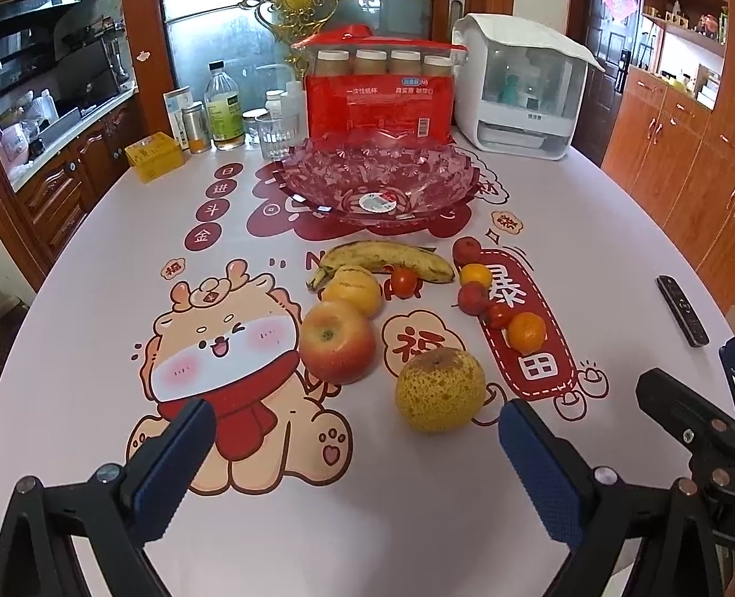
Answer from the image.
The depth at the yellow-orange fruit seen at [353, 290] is 12.2 inches.
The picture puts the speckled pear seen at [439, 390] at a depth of 9.2 inches.
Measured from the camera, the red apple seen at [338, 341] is 10.5 inches away.
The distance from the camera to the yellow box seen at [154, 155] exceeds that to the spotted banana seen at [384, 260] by 7.3 inches.
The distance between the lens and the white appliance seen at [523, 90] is 21.5 inches.
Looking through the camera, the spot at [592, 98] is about 87.6 inches away.
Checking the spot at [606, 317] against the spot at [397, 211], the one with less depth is the spot at [606, 317].
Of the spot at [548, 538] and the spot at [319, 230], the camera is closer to the spot at [548, 538].
